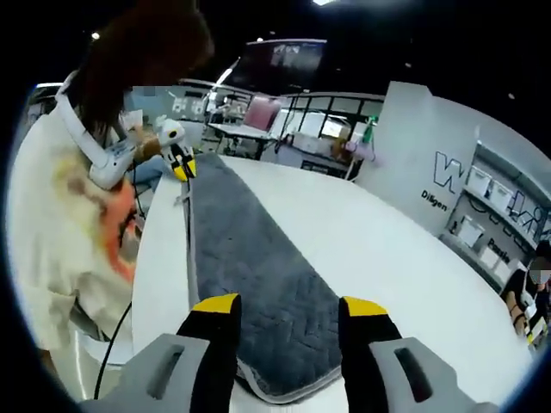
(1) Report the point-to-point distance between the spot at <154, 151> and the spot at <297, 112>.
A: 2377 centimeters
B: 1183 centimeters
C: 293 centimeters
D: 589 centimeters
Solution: D: 589 centimeters
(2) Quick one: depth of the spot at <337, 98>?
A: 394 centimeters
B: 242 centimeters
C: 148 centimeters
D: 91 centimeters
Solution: A: 394 centimeters
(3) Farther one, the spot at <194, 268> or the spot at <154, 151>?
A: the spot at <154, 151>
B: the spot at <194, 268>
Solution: A: the spot at <154, 151>
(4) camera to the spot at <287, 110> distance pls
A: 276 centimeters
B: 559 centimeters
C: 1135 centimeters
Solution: B: 559 centimeters
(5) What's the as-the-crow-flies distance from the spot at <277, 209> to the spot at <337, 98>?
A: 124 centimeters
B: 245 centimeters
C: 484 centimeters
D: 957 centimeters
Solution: C: 484 centimeters
